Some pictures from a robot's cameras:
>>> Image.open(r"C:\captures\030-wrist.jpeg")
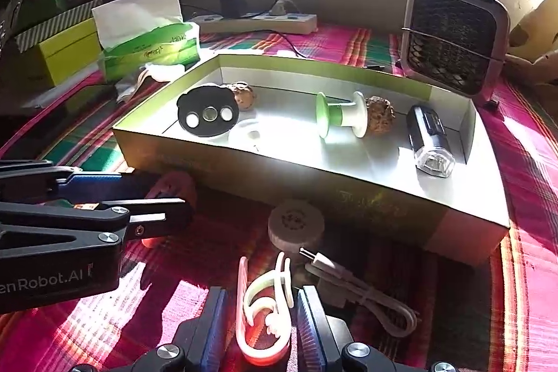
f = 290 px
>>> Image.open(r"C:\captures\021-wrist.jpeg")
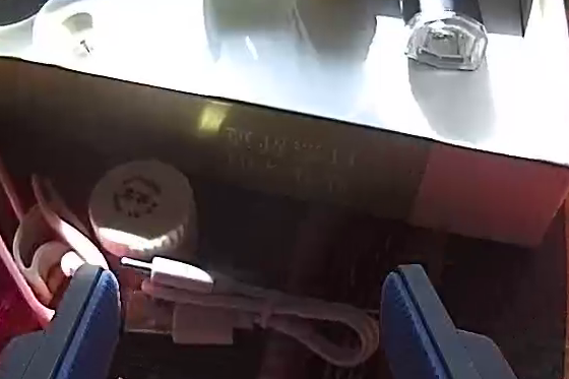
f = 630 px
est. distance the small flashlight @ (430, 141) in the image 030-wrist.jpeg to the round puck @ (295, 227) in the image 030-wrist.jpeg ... 11.5 cm
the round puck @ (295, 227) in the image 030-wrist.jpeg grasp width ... 2.7 cm
